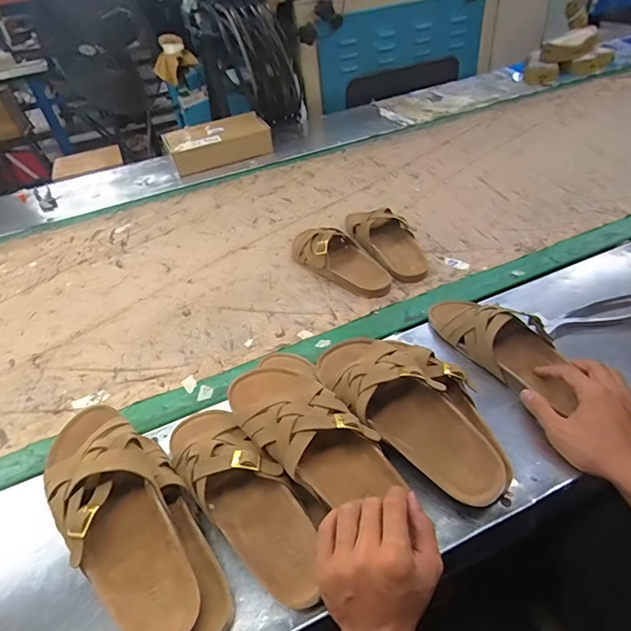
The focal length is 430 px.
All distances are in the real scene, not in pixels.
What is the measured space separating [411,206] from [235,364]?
0.570 metres

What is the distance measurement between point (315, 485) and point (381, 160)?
3.230 feet

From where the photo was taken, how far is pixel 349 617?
392mm

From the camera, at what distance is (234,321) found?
764mm

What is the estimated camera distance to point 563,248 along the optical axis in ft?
2.701

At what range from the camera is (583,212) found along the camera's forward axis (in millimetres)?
906

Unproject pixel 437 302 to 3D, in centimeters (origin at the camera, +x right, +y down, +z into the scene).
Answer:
(20.6, -2.2, 73.2)

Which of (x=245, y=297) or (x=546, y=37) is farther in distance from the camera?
(x=546, y=37)

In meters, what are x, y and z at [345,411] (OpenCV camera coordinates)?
(0.034, 0.109, 0.497)

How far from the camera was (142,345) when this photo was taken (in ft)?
2.425

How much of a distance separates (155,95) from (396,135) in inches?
68.75

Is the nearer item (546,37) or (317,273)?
(317,273)

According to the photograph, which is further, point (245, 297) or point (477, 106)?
point (477, 106)

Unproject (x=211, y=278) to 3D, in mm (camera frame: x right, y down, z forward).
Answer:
(-207, -74, 869)

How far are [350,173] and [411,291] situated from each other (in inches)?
20.84

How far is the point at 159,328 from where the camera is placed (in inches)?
30.23

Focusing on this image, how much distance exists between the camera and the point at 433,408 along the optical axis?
0.510 metres

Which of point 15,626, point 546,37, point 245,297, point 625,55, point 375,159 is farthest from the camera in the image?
point 546,37

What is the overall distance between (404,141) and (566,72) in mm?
830

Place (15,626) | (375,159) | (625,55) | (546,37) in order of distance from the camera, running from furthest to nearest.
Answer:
(546,37) > (625,55) > (375,159) > (15,626)

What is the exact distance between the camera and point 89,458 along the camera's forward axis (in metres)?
0.445

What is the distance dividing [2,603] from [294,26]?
160.4 cm

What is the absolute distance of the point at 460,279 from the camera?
0.778m
